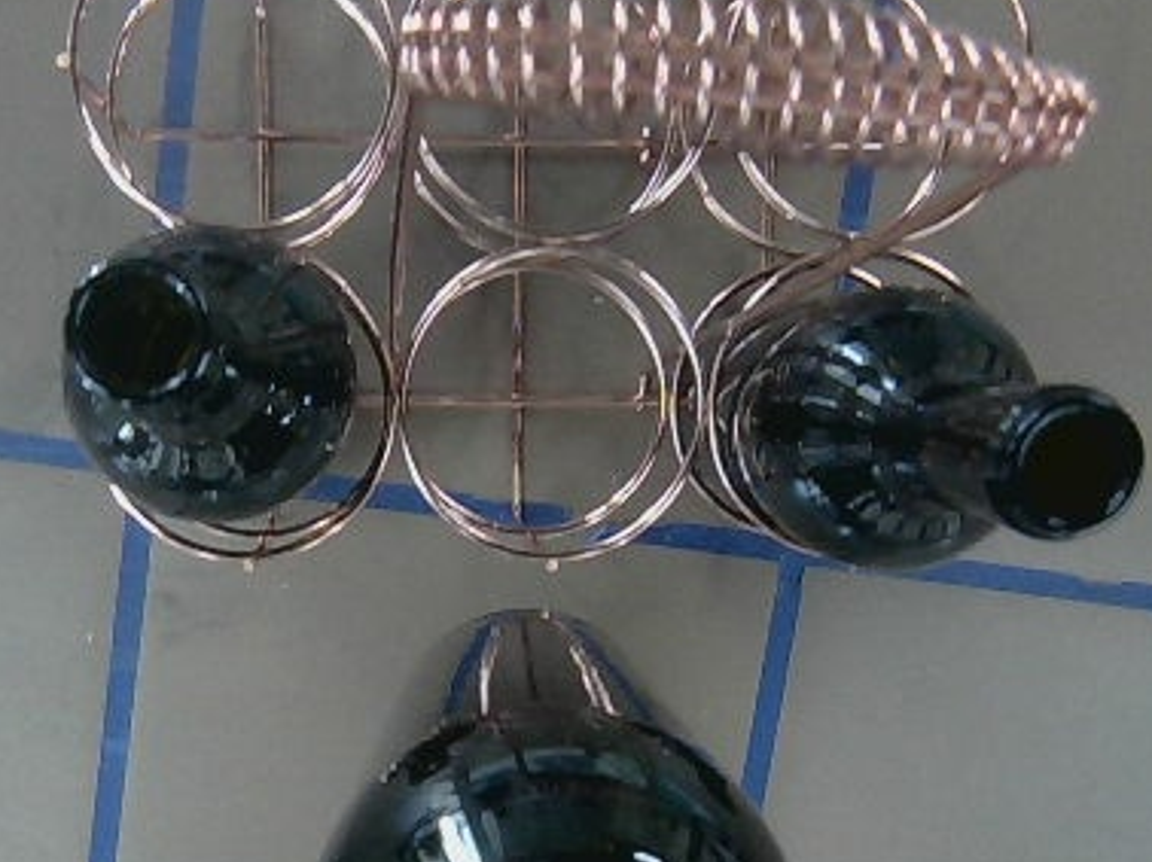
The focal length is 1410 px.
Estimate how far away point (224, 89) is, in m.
0.475
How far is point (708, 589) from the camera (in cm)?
51.3
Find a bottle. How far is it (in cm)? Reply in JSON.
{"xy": [208, 354], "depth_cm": 24.7}
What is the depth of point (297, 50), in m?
0.474
